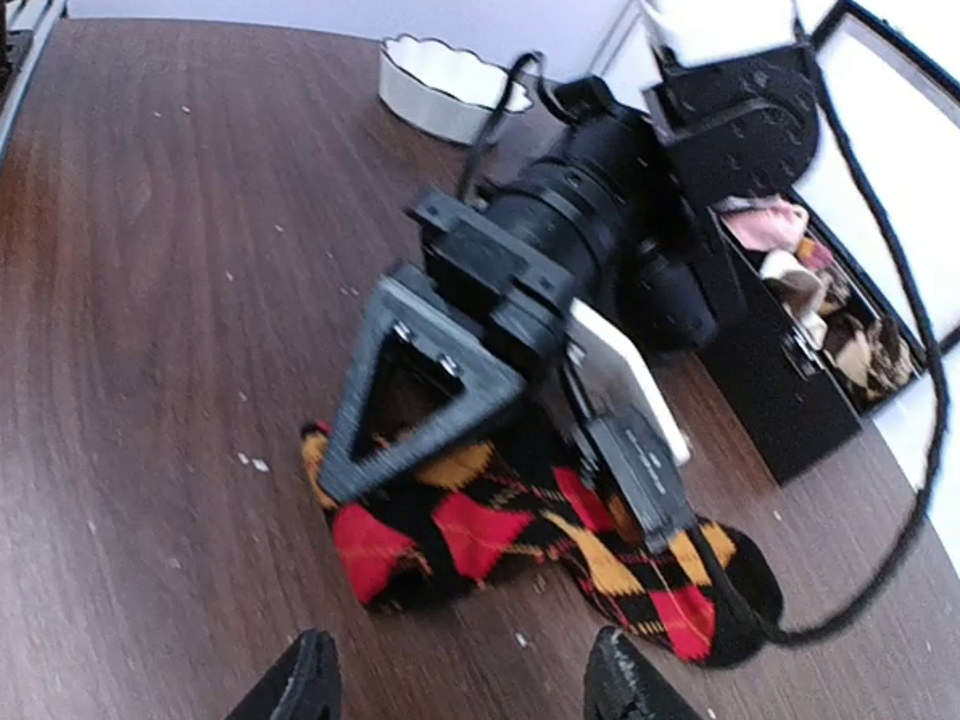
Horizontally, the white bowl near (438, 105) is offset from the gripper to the left.
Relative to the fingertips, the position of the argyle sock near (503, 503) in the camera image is higher.
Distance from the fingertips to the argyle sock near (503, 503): 0.13 metres.
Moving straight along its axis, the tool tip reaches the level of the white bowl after 0.37 metres.
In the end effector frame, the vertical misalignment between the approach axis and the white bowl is 0.11 metres up.
